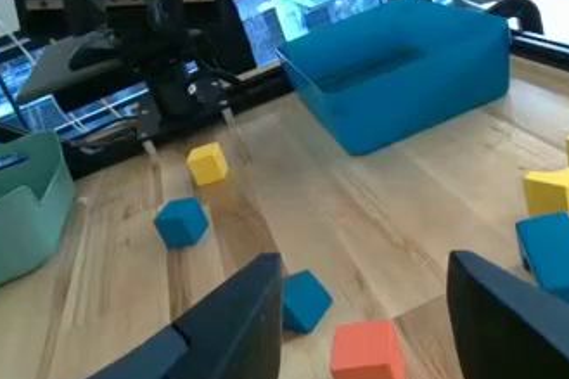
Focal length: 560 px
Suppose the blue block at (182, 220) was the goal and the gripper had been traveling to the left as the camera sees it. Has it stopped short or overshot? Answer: stopped short
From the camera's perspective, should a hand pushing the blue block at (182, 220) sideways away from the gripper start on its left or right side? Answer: right
